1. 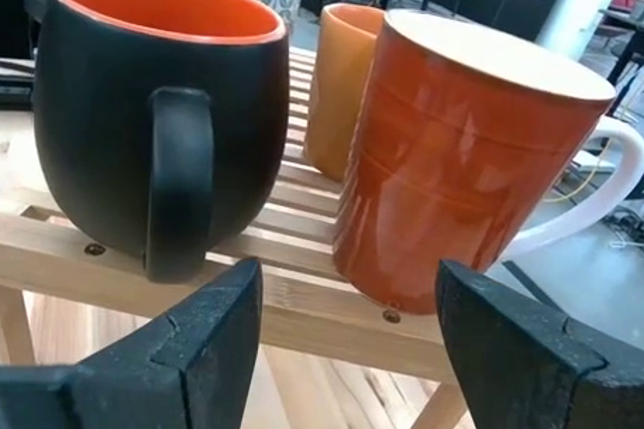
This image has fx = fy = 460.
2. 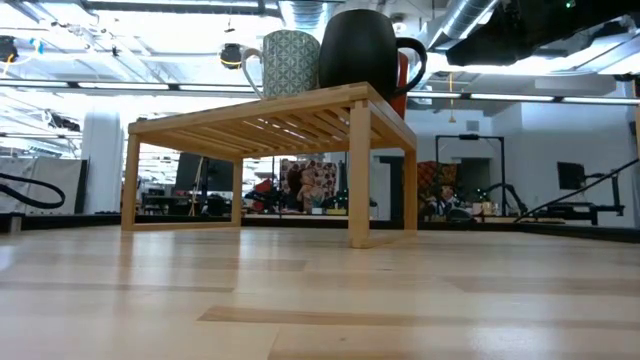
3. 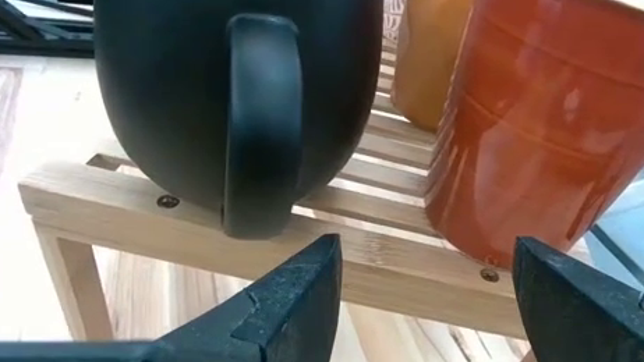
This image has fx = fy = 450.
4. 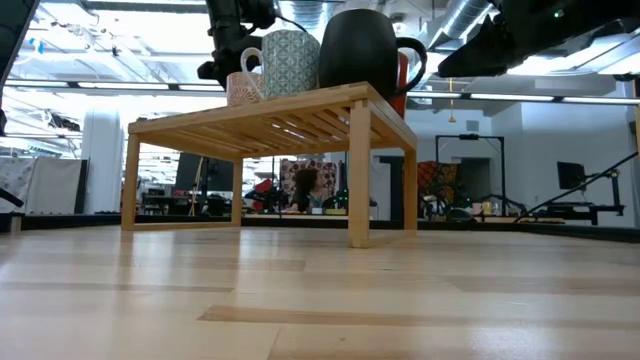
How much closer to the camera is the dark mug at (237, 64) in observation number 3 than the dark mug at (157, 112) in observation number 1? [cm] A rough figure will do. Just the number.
3
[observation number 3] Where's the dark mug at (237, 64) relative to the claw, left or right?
left
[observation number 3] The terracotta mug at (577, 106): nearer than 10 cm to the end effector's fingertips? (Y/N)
Y
